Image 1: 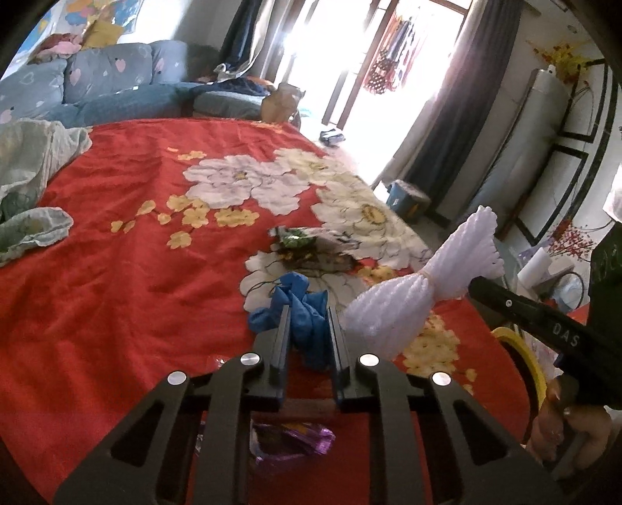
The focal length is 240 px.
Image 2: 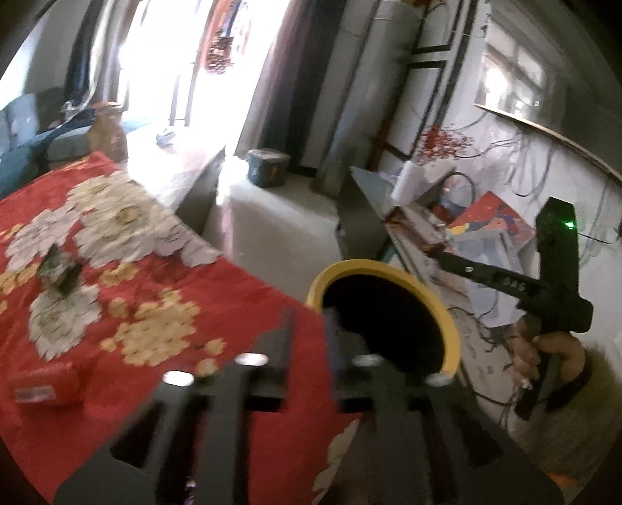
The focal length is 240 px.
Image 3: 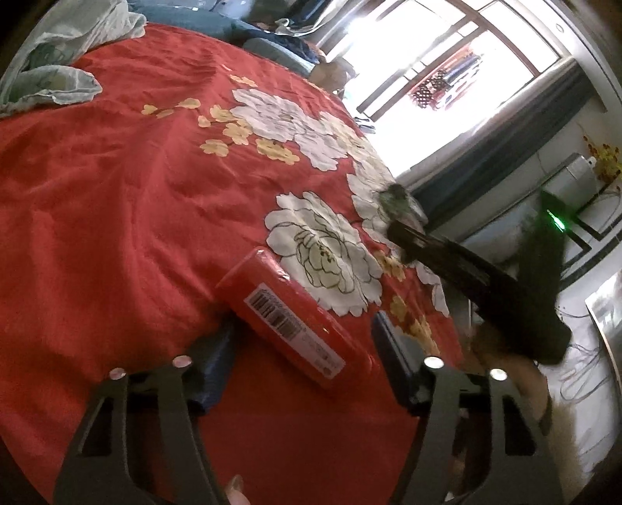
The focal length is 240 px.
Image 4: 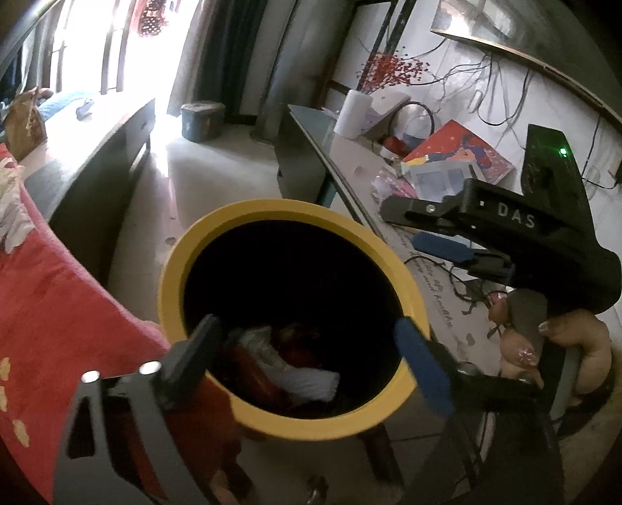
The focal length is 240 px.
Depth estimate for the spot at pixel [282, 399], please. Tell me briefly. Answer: Its depth is about 26.5 centimetres.
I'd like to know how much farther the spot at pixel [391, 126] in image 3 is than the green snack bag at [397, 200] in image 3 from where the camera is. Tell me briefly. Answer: Roughly 205.8 centimetres farther from the camera.
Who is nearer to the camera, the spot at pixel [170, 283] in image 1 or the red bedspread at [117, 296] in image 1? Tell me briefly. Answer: Looks like the red bedspread at [117, 296] in image 1.
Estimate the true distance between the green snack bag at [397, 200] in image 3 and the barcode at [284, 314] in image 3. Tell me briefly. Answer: I'd say 16.3 centimetres.
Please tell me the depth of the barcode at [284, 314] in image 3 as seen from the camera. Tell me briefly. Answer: I'd estimate 10.1 centimetres.
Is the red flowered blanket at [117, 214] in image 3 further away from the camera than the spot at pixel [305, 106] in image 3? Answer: no
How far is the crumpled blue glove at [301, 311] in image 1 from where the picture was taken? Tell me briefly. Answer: Estimated at 11.5 centimetres.
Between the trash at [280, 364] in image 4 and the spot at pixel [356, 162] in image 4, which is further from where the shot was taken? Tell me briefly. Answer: The spot at pixel [356, 162] in image 4, I'd say.
